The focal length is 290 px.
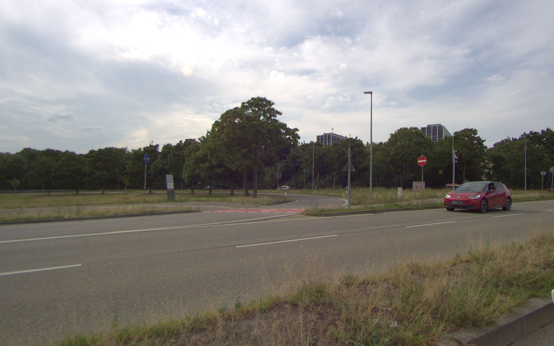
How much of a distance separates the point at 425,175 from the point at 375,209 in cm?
5790

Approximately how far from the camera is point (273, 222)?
10.7 meters

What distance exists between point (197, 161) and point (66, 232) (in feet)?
148

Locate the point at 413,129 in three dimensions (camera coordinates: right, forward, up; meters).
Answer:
(26.70, 57.04, 8.26)

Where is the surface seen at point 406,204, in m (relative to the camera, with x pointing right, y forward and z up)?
(7.27, 16.38, -1.71)

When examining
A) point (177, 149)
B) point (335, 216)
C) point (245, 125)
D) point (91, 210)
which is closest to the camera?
point (335, 216)

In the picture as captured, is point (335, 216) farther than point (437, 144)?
No

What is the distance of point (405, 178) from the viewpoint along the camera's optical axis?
2636 inches

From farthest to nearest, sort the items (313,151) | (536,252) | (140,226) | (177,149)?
(177,149), (313,151), (140,226), (536,252)

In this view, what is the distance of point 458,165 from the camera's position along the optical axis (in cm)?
5607

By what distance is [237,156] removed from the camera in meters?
28.6

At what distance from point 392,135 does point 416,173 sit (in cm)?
1456

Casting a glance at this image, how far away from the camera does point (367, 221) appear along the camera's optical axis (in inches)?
416

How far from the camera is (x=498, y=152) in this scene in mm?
58353

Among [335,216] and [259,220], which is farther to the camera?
[335,216]

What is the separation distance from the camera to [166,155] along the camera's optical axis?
71490 mm

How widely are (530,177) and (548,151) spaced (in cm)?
758

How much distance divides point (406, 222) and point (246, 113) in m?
21.9

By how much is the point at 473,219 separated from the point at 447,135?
54283 millimetres

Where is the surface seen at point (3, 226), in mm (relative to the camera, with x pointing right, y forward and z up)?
(-9602, 10444, -1789)

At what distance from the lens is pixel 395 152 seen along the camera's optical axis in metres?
56.9

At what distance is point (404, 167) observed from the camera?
226 ft

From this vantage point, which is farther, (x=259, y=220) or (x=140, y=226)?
(x=259, y=220)
